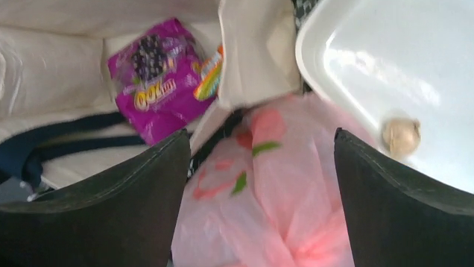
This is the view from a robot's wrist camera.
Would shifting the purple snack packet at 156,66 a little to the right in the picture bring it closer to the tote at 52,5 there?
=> no
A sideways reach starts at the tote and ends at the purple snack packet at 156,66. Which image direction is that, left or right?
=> right
